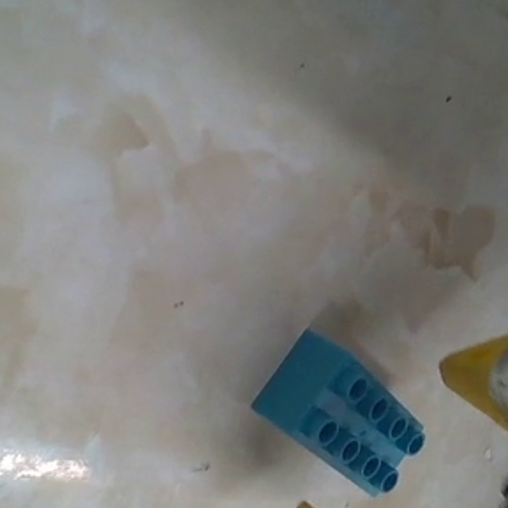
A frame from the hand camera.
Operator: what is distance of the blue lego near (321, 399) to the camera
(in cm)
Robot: 21.1 centimeters
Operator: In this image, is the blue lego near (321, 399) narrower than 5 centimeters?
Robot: yep
